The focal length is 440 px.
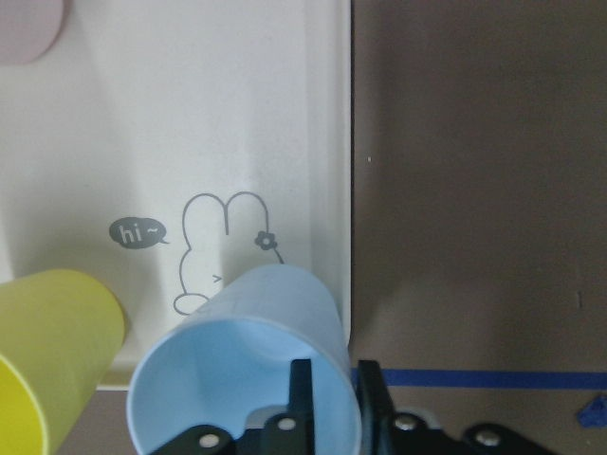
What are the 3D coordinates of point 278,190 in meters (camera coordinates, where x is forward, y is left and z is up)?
(0.206, 0.013, 0.018)

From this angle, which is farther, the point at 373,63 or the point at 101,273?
the point at 101,273

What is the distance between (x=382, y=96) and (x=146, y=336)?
167 mm

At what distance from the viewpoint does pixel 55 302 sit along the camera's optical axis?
0.594ft

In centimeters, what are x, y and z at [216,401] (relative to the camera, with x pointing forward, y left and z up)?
(18.8, 3.8, -7.4)

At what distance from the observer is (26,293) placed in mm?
177

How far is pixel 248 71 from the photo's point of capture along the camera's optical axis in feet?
0.633

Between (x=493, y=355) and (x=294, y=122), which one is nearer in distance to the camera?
(x=294, y=122)

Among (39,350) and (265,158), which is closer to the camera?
(39,350)

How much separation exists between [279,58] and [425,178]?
85 millimetres

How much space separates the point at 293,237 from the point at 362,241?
3.4 centimetres

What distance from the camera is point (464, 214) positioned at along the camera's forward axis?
206 millimetres

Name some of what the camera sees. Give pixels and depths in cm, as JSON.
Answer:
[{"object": "yellow cup", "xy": [47, 341], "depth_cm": 16.0}, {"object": "light-blue cup", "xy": [247, 369], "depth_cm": 21.1}]

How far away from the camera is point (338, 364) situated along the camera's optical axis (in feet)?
0.467

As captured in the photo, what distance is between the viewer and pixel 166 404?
0.165 metres

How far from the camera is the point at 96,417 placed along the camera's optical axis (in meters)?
0.246

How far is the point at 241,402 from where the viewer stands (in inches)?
7.68
